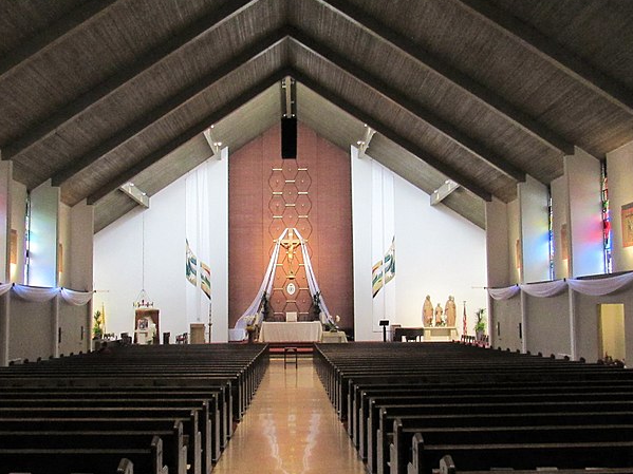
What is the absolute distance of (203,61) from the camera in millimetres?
14624

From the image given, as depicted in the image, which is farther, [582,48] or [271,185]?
[271,185]

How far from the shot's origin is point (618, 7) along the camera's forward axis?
9.23 m

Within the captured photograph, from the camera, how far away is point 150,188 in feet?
74.6

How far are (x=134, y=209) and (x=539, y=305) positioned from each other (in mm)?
13390

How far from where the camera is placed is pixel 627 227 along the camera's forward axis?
12052 mm

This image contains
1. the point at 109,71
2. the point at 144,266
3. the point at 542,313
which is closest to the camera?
the point at 109,71

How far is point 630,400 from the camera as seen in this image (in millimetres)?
5834

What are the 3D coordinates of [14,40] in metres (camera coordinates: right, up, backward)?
(-4.21, 2.74, -10.11)

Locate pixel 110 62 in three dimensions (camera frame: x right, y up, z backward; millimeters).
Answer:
(-3517, 2976, -12452)

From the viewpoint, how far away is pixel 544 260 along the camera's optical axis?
16.4 m

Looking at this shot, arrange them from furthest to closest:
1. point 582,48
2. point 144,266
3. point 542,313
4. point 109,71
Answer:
1. point 144,266
2. point 542,313
3. point 109,71
4. point 582,48

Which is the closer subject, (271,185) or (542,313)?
(542,313)

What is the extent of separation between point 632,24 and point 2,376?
29.1 ft

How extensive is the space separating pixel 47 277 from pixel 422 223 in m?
12.3

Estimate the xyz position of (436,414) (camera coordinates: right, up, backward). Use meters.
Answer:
(0.83, -1.22, -5.09)

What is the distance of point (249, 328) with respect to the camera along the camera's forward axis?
21.7 metres

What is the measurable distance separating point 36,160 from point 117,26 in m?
4.08

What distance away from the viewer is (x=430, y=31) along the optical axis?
487 inches

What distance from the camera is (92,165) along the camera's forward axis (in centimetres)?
1635

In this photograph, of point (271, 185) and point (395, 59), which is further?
point (271, 185)

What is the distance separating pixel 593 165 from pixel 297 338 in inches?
439

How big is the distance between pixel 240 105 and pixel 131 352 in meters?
6.79
